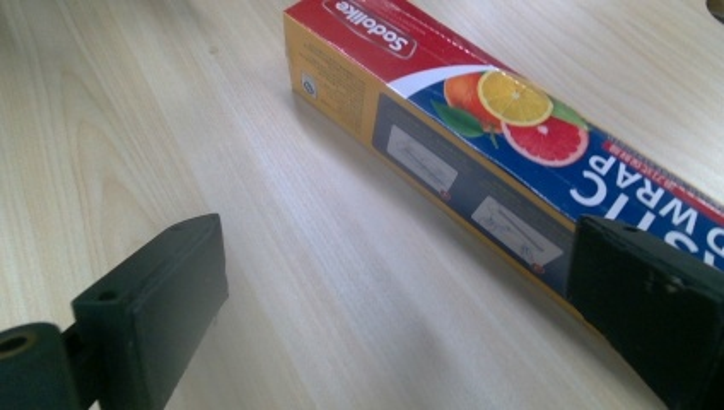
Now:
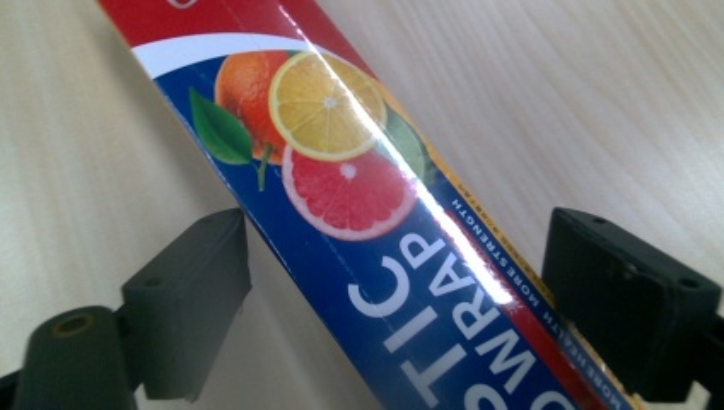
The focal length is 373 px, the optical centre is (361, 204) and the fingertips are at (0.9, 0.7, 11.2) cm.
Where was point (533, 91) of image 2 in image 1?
[584, 99]
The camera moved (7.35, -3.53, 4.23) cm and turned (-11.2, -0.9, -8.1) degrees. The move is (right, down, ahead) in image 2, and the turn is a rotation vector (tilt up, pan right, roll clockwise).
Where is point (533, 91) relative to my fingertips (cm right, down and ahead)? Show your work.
Match in image 1: (584, 99)
Lens distortion: small
With the camera's turn undone = (584, 99) rotated by (11.2, 0.9, 8.1) degrees = (627, 50)
Parallax in x = 627 − 533 = 94 px
Pixels from centre = 627 − 361 = 266 px
Depth = (focal length × move right − pixels from centre × move ahead) / parallax = (373 × 7.35 − 266 × 4.23) / 94 = (2741.55 − 1125.18) / 94 = 1616.37 / 94 = 17.2 cm
Right of the camera = (x − centre x) × depth / focal length = (533 − 361) × 17.2 / 373 = 7.9 cm
Down from the camera = (y − centre y) × depth / focal length = (91 − 204) × 17.2 / 373 = -5.2 cm
From the fingertips = (right, down, depth) − fingertips = (7.9, -5.2, 17.2) − (0.9, 0.7, 11.2) = (7.0, -5.9, 6.0) cm
Between the fingers? no
